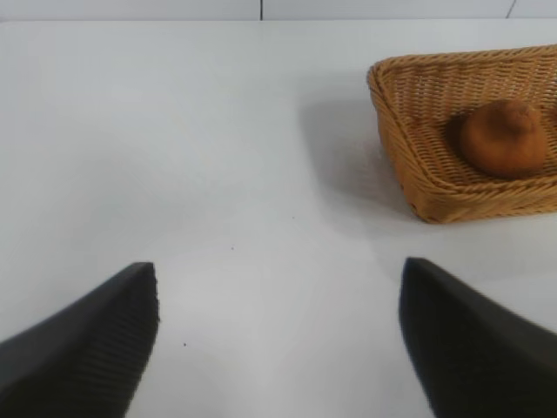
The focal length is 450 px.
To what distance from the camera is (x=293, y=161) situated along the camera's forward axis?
49.3cm

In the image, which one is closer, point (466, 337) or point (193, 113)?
point (466, 337)

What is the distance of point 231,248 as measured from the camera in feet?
1.367

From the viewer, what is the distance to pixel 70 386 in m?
0.076

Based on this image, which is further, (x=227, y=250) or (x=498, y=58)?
(x=498, y=58)

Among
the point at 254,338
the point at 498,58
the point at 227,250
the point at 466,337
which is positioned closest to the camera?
the point at 466,337

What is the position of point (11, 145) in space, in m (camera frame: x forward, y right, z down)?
(0.485, -0.291, -0.055)

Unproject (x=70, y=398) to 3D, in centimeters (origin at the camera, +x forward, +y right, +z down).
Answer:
(7.6, -3.6, 3.4)

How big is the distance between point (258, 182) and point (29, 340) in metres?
0.394

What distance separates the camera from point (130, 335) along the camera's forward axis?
0.104m

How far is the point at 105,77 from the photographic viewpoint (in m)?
0.570

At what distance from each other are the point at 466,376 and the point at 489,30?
72.5 cm

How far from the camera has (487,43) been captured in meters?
0.667

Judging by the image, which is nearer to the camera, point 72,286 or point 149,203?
point 72,286

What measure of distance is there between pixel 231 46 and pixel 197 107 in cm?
13.6

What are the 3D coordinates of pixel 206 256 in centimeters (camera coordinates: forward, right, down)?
(41.0, -7.0, 5.4)

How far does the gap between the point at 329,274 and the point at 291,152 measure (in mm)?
157

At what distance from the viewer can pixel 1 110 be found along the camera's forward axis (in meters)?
0.520

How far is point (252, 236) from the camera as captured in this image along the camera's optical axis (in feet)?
1.400

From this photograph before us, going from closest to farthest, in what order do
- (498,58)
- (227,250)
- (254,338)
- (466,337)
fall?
1. (466,337)
2. (254,338)
3. (227,250)
4. (498,58)

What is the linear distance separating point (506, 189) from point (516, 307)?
105 millimetres

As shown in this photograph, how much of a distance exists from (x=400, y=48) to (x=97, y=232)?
1.565ft

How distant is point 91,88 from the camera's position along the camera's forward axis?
553 millimetres
